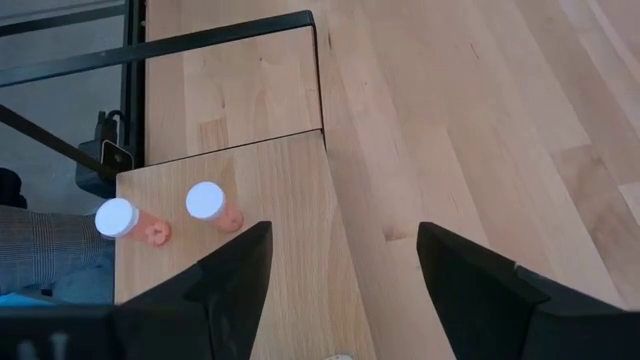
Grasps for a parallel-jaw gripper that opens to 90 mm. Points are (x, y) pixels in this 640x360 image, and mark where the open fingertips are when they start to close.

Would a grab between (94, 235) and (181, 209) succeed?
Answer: Yes

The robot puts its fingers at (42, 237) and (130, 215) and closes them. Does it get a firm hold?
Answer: No

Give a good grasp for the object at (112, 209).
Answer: [[122, 256], [154, 198]]

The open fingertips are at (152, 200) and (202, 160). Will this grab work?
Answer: No

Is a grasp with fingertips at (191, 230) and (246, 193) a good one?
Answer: Yes

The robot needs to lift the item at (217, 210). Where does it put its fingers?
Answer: [[198, 237], [239, 188]]

